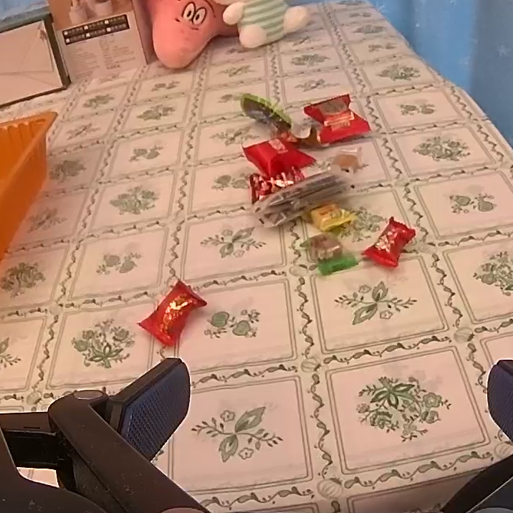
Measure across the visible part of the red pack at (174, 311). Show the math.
Physical span ≈ 4.4 cm
Edge pixels: (154, 336), (192, 290)
Span in the image = √((192 - 154)² + (336 - 290)²) = 60 px
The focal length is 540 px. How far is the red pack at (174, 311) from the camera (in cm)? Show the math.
Distance = focal length · physical span / span in the image = 540 · 4.4 / 60 = 39.6 cm
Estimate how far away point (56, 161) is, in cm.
57.9
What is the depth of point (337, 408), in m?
0.32
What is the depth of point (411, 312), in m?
0.37
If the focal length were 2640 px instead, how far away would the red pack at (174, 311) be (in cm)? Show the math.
Distance = focal length · physical span / span in the image = 2640 · 4.4 / 60 = 193.6 cm
